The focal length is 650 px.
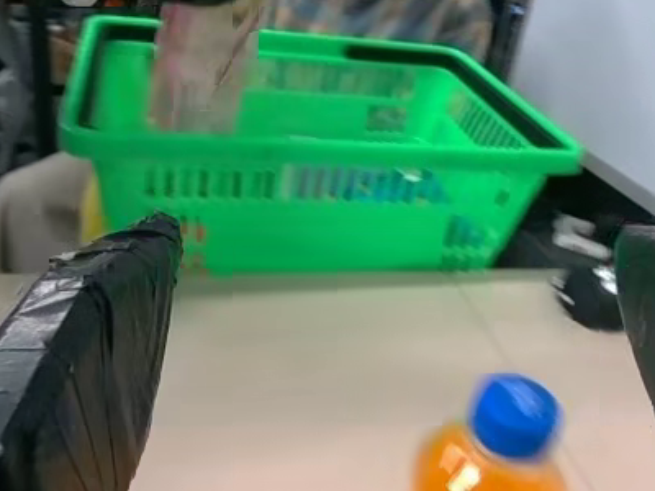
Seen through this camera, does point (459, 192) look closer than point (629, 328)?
No

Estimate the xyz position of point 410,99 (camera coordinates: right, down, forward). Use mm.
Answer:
(98, -174, 751)

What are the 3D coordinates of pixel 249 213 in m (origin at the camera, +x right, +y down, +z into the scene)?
(-0.061, -0.026, 0.510)

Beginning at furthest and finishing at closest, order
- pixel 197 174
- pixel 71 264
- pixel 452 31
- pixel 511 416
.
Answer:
1. pixel 452 31
2. pixel 197 174
3. pixel 511 416
4. pixel 71 264

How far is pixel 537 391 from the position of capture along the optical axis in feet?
0.77

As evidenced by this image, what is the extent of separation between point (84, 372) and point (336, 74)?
68.6 cm

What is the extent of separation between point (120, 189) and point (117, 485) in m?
0.43

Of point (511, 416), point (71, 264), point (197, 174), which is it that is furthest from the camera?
point (197, 174)

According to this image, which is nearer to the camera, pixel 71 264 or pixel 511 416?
pixel 71 264

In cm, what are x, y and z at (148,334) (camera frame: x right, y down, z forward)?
(-2.4, 1.2, 8.9)

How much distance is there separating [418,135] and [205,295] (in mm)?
367

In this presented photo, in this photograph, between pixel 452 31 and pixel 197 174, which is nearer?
pixel 197 174

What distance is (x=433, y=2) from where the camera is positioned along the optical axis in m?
1.05

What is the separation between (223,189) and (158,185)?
49 millimetres

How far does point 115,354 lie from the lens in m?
0.08

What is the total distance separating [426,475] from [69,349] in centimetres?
21.2

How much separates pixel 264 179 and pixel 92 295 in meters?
0.43

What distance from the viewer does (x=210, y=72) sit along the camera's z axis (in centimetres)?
50.1

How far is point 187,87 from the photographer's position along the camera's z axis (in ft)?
1.65

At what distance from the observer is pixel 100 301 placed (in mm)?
73

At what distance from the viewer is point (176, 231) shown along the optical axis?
0.341 feet

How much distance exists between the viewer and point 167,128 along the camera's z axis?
52.9 cm

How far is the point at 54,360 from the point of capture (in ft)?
0.21
